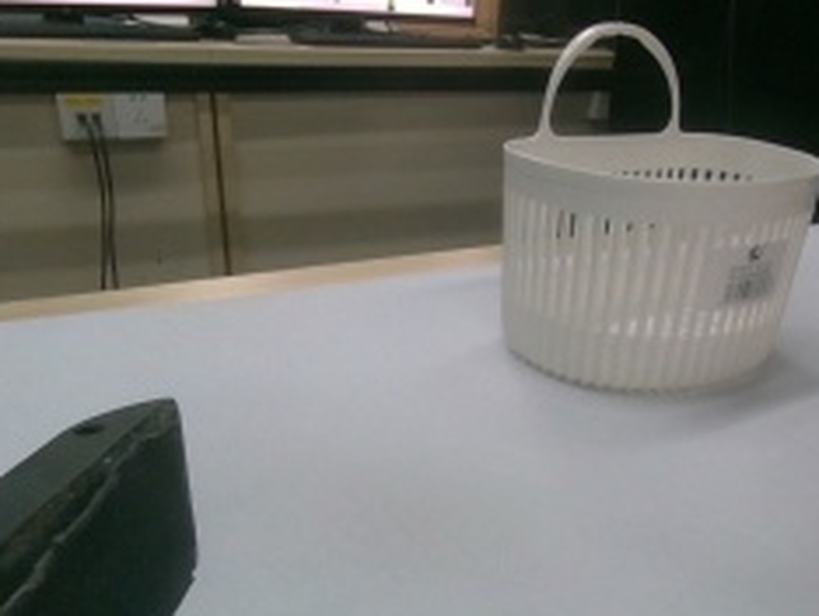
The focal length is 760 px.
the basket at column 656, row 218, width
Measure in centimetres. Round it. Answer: 14
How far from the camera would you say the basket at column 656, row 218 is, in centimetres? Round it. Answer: 31
